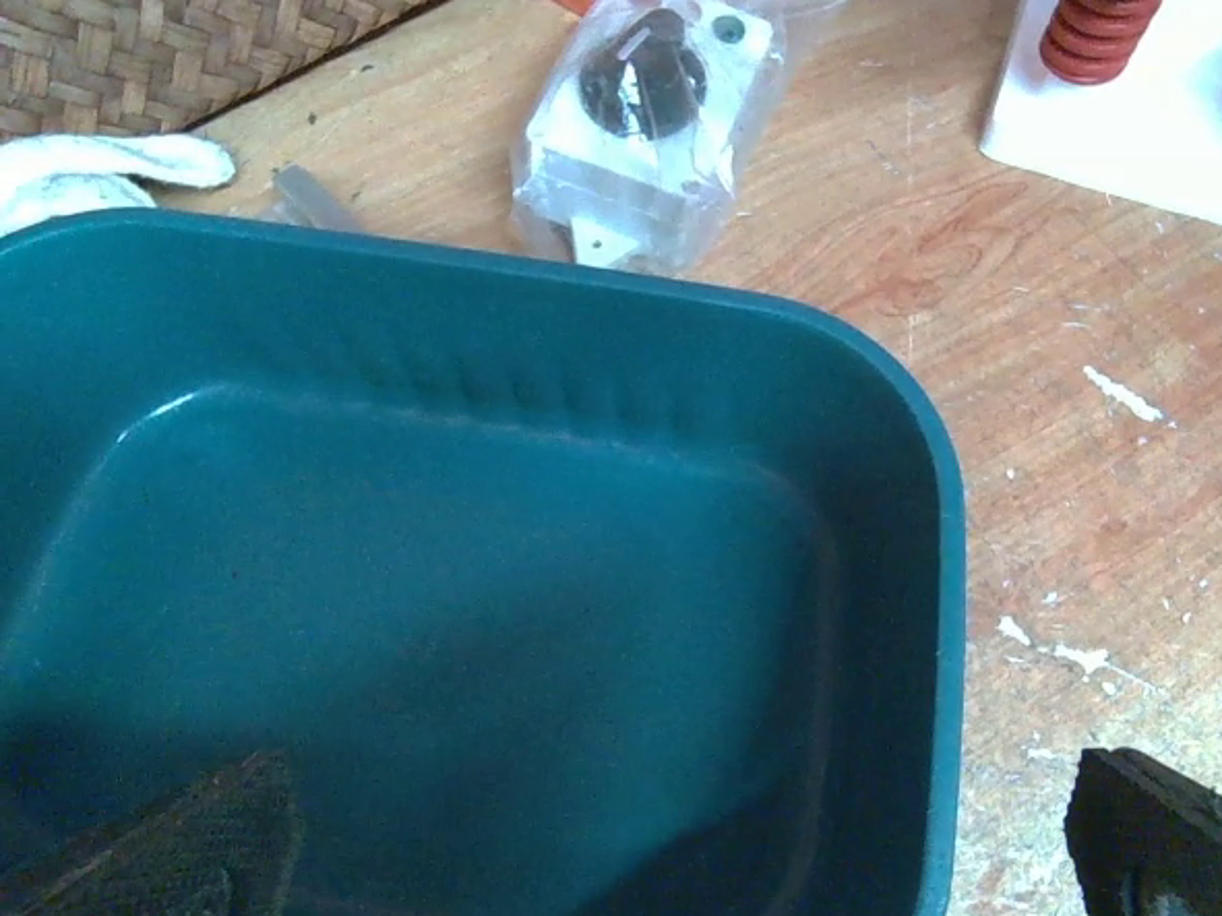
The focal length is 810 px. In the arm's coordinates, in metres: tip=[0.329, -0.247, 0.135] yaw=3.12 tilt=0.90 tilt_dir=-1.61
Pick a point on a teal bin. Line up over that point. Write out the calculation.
Teal bin: at (571, 563)
Where the gripper would land: (675, 847)
Error right in the picture ≈ -0.030 m
Error up in the picture ≈ 0.073 m
Picture right, in the arm's axes = (cos(yaw), sin(yaw)) = (cos(3.12), sin(3.12)) = (-1.000, 0.022)
Picture up, in the arm's axes = (-sin(yaw), cos(yaw)) = (-0.022, -1.000)
Move = error right × picture right + error up × picture up = -0.030 × (-1.000, 0.022) + 0.073 × (-0.022, -1.000) = (0.028, -0.074) m
Goal = tip + move = (0.329, -0.247) + (0.028, -0.074) = (0.357, -0.321) m
Length of the move = √(0.028² + (-0.074)²) = 0.079 m
Lined up to begin with (within 0.02 m)? 0.079 ≥ 0.02, so no
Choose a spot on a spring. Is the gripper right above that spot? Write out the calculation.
Spring: at (1090, 40)
Where the gripper would land: (675, 847)
Error right in the picture ≈ 0.134 m
Error up in the picture ≈ 0.238 m
Picture right, in the arm's axes = (cos(yaw), sin(yaw)) = (cos(3.12), sin(3.12)) = (-1.000, 0.022)
Picture up, in the arm's axes = (-sin(yaw), cos(yaw)) = (-0.022, -1.000)
Move = error right × picture right + error up × picture up = 0.134 × (-1.000, 0.022) + 0.238 × (-0.022, -1.000) = (-0.139, -0.235) m
Goal = tip + move = (0.329, -0.247) + (-0.139, -0.235) = (0.190, -0.482) m
Length of the move = √((-0.139)² + (-0.235)²) = 0.273 m
Lined up (within 0.02 m)? 0.273 ≥ 0.02, so no
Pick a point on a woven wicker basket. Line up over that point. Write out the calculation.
Woven wicker basket: at (108, 67)
Where the gripper would land: (675, 847)
Error right in the picture ≈ -0.181 m
Error up in the picture ≈ 0.223 m
Picture right, in the arm's axes = (cos(yaw), sin(yaw)) = (cos(3.12), sin(3.12)) = (-1.000, 0.022)
Picture up, in the arm's axes = (-sin(yaw), cos(yaw)) = (-0.022, -1.000)
Move = error right × picture right + error up × picture up = -0.181 × (-1.000, 0.022) + 0.223 × (-0.022, -1.000) = (0.176, -0.227) m
Goal = tip + move = (0.329, -0.247) + (0.176, -0.227) = (0.505, -0.474) m
Length of the move = √(0.176² + (-0.227)²) = 0.287 m
Lined up to begin with (within 0.02 m)? 0.287 ≥ 0.02, so no
